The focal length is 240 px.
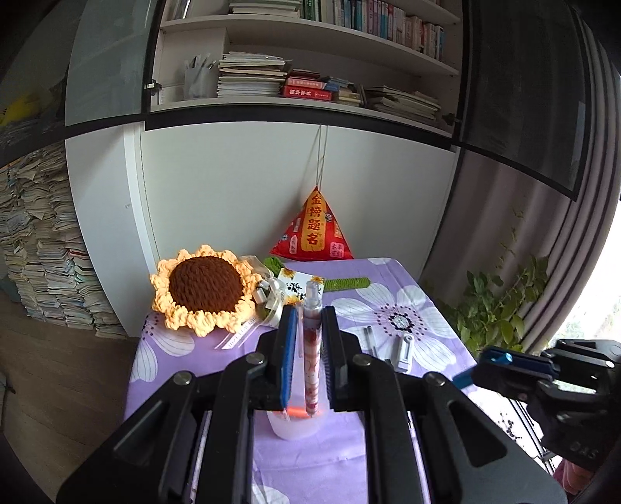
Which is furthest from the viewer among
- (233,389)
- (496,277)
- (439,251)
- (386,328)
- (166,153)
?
(439,251)

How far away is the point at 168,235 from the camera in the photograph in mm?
641

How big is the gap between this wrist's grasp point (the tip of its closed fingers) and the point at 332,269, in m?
0.421

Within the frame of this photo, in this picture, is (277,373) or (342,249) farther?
(342,249)

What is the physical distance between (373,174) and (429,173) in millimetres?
238

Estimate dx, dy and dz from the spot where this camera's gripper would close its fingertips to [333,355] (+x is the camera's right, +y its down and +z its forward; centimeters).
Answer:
(0.9, 0.4, -4.7)

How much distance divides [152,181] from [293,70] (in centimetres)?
56.6

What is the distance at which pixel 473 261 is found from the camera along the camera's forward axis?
77.5 cm

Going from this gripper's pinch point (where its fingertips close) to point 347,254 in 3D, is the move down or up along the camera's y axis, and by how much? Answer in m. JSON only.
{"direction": "up", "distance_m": 0.031}

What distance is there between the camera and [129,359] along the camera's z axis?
72.4cm

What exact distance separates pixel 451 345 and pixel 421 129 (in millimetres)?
681

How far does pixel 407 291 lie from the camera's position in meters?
0.508

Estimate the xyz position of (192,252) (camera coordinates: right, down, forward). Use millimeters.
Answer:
(-380, -4, 694)

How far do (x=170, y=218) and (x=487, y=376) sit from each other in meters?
0.758

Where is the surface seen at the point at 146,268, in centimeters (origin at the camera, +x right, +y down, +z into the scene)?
(-51.2, 4.8, 61.0)

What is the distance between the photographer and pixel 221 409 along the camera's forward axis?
2.07 inches

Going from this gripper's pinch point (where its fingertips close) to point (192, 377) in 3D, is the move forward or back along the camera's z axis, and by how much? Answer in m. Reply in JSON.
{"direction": "back", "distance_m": 0.064}

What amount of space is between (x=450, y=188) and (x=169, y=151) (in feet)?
3.247

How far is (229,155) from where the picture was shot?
57.1cm

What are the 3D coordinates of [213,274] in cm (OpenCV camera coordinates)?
(-16.2, 3.5, 36.9)

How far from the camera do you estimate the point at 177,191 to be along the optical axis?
581 millimetres

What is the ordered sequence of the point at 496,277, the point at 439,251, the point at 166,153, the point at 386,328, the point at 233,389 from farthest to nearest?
the point at 439,251
the point at 496,277
the point at 166,153
the point at 386,328
the point at 233,389

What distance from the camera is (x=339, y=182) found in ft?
2.289

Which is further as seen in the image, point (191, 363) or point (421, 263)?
point (421, 263)

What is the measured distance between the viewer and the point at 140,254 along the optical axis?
58.0 centimetres

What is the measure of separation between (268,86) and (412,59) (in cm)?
53.3
